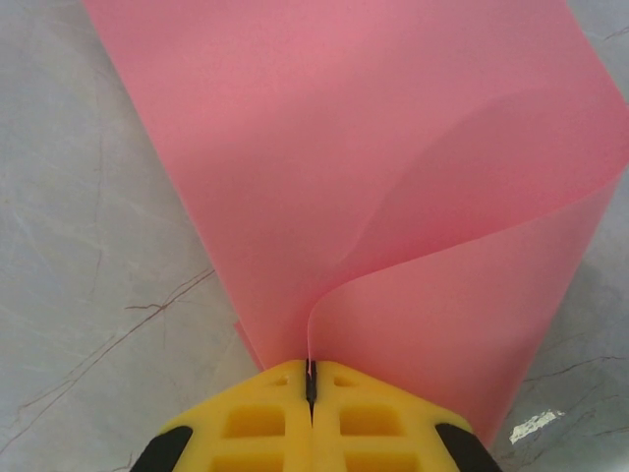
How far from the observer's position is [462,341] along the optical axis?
9.9cm

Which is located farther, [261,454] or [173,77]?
[173,77]

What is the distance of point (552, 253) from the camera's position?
0.101 m

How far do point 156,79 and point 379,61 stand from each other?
48mm

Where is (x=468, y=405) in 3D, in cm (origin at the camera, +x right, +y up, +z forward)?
(4.3, -4.5, 10.3)

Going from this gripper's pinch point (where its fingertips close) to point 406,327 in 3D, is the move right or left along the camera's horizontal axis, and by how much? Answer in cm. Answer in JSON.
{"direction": "right", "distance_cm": 2.3}

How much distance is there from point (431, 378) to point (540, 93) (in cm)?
7.6

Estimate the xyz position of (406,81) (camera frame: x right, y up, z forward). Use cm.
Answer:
(2.2, 3.6, 8.8)

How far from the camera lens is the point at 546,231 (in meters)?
0.099

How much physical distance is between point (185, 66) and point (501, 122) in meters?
0.074

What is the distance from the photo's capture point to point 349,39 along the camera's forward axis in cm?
8.4

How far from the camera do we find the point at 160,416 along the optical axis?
0.295 ft

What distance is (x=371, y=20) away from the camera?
0.278 ft

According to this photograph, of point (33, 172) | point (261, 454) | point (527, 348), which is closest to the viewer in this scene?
point (261, 454)

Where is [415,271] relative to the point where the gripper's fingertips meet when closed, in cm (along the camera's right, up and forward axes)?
(2.5, 2.7, 0.1)

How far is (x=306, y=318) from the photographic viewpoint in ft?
0.299

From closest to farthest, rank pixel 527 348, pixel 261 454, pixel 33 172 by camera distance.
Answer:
1. pixel 261 454
2. pixel 33 172
3. pixel 527 348

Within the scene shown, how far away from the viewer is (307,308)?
0.298 feet

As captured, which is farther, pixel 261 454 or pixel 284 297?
pixel 284 297

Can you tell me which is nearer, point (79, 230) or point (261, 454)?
point (261, 454)

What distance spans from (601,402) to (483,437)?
0.125ft

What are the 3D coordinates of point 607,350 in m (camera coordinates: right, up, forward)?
(0.086, -0.032, 0.109)

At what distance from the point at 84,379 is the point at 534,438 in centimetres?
12.0

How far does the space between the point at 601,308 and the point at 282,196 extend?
9.5cm

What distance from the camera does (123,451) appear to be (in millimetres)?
90

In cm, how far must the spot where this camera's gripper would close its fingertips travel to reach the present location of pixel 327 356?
0.7
